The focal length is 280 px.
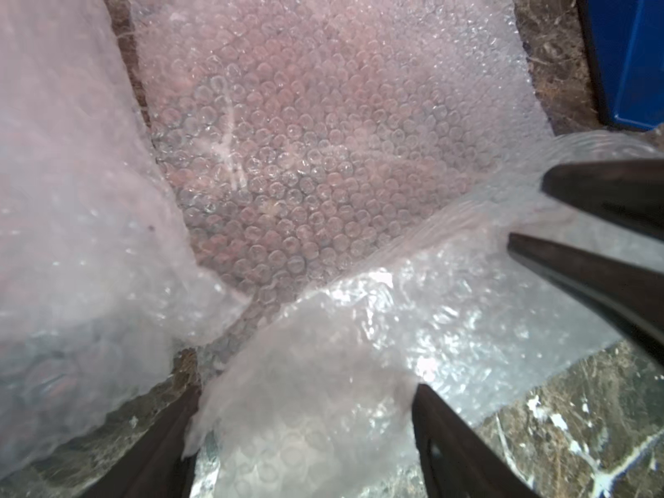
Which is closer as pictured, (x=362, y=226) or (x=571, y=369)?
(x=362, y=226)

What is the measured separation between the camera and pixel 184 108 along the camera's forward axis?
14.9cm

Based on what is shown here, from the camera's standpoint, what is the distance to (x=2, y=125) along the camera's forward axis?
6.1cm

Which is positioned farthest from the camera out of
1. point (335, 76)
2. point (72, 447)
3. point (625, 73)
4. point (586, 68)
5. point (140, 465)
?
point (586, 68)

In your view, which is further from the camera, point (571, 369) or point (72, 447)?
point (571, 369)

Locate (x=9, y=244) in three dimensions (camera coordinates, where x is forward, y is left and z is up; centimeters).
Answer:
(5.7, 7.5, 0.1)

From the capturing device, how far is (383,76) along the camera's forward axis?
0.20 meters

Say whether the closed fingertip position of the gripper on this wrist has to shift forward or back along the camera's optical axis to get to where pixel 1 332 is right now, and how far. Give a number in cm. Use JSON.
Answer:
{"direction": "back", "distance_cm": 4.2}

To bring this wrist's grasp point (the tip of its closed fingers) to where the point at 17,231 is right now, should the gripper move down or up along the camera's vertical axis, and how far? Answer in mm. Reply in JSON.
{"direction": "up", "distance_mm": 52}

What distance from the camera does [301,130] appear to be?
6.87 inches

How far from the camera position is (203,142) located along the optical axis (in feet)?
0.50

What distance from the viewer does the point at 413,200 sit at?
19.5cm

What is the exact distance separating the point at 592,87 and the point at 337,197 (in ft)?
0.96

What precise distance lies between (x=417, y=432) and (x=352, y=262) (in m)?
0.09

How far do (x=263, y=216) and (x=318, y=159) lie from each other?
5.1cm

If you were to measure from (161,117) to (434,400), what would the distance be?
0.576ft

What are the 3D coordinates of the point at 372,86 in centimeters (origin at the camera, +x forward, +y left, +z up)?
(19.7, -2.8, 10.8)

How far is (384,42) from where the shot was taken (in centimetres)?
20.7

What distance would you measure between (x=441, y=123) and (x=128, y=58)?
0.680ft

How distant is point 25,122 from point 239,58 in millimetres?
130

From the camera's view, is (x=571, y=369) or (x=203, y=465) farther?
(x=571, y=369)

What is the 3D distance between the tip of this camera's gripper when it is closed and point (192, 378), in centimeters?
7.3

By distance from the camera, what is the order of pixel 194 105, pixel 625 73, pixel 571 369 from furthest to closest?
pixel 625 73 → pixel 571 369 → pixel 194 105

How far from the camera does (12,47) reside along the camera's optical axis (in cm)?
6.6

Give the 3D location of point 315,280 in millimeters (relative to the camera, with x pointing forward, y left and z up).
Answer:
(163, 10, -17)

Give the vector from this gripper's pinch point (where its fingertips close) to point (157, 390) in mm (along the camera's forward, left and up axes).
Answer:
(33, 75, -16)

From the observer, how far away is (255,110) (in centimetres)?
16.5
